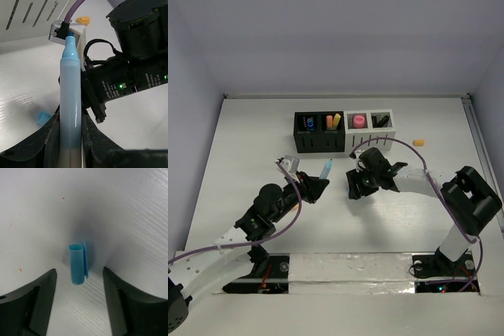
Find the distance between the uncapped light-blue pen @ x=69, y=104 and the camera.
about 12.1 cm

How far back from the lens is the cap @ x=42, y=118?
about 33.1 cm

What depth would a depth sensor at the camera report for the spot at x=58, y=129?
about 10.6 cm

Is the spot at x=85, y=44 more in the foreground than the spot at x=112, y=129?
yes

